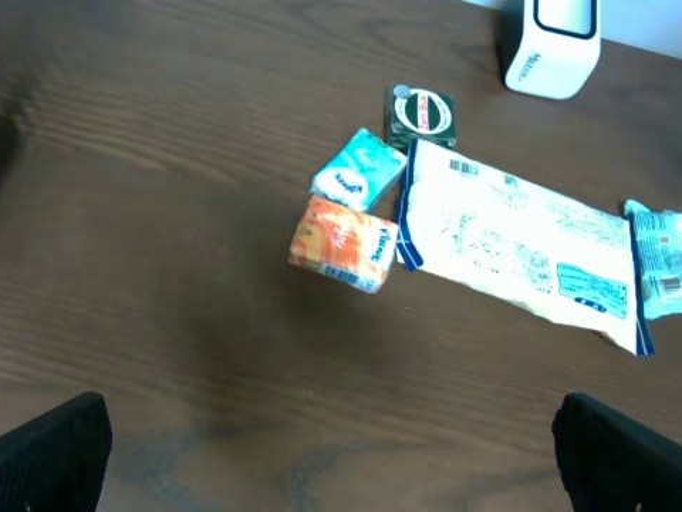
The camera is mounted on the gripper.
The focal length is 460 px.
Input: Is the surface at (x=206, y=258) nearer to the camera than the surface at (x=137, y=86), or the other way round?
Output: the surface at (x=206, y=258)
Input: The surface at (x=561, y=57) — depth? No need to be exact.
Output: 19 in
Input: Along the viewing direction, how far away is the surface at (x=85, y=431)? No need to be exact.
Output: 4 in
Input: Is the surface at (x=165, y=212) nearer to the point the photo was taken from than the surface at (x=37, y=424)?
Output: no
